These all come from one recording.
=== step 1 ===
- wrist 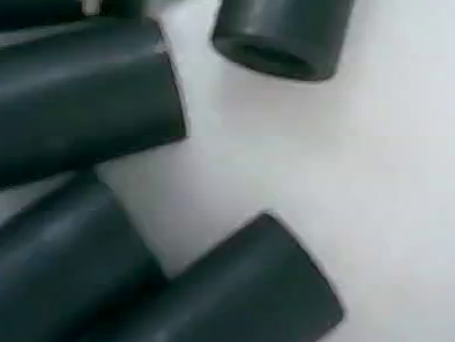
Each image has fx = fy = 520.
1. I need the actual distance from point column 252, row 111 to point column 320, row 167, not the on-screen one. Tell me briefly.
About 3.1cm.
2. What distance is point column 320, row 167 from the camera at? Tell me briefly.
Its depth is about 18.0cm.
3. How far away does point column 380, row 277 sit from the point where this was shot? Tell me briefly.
Close to 18.1cm.
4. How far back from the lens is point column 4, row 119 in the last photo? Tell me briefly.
Looks like 14.3cm.
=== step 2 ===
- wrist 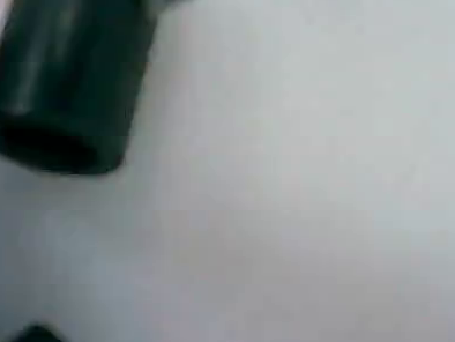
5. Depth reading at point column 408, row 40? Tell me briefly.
Roughly 15.0cm.
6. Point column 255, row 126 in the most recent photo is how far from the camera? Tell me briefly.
Approximately 16.5cm.
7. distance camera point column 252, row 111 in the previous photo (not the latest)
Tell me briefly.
18.1cm, roughly.
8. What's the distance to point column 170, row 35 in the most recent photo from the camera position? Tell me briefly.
Roughly 16.3cm.
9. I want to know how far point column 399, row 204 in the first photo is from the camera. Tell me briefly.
Its depth is about 17.9cm.
